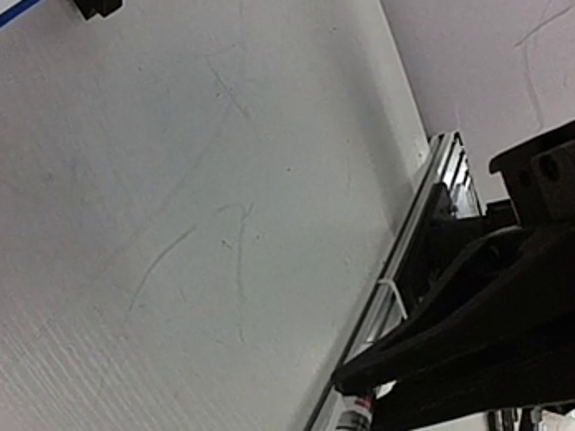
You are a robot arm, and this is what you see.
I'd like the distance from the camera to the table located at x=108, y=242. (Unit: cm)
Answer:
It's 25.7cm away.
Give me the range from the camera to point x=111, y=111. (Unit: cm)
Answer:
Approximately 26.8cm.
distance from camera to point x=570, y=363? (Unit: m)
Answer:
Approximately 0.137m.
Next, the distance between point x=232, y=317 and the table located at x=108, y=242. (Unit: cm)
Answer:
Roughly 9.9cm in a straight line.
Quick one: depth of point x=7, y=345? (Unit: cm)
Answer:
It's about 20.4cm away.
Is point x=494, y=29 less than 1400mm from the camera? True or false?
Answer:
True
